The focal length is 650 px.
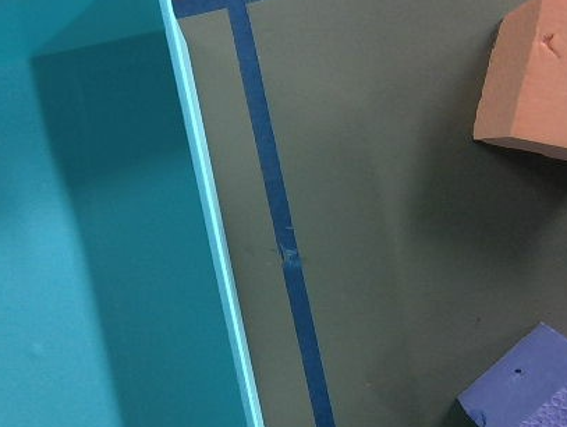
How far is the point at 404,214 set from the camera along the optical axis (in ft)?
1.102

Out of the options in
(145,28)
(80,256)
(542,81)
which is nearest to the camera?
(542,81)

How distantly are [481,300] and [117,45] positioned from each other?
0.228m

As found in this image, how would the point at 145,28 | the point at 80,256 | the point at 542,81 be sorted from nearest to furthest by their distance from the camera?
the point at 542,81, the point at 145,28, the point at 80,256

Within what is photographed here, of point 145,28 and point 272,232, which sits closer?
point 145,28

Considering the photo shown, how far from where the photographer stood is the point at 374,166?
33.3cm

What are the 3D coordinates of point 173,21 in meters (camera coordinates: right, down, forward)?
(-0.039, -0.068, 0.227)

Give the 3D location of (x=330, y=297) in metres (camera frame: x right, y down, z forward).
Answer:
(0.025, 0.044, 0.340)

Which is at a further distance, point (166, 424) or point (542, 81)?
point (166, 424)

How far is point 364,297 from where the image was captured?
341 mm

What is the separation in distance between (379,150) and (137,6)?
0.450 feet

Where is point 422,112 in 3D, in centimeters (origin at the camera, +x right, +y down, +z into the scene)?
(7.0, -5.1, 33.0)

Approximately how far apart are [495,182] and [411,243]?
52 millimetres

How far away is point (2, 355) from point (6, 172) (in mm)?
98

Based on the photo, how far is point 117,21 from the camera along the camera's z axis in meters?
0.296

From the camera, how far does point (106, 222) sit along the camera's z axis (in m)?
0.335

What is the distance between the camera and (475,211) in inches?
13.22

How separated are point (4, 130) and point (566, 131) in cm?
26.7

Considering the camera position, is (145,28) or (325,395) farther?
(325,395)

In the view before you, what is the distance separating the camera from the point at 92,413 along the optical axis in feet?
1.133

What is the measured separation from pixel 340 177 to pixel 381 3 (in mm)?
89

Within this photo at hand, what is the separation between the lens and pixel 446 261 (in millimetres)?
339

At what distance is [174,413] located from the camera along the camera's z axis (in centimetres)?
34.6
